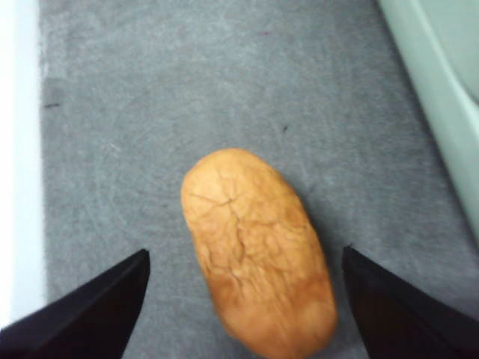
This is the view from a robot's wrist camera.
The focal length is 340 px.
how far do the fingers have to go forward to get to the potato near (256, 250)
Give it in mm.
7 mm
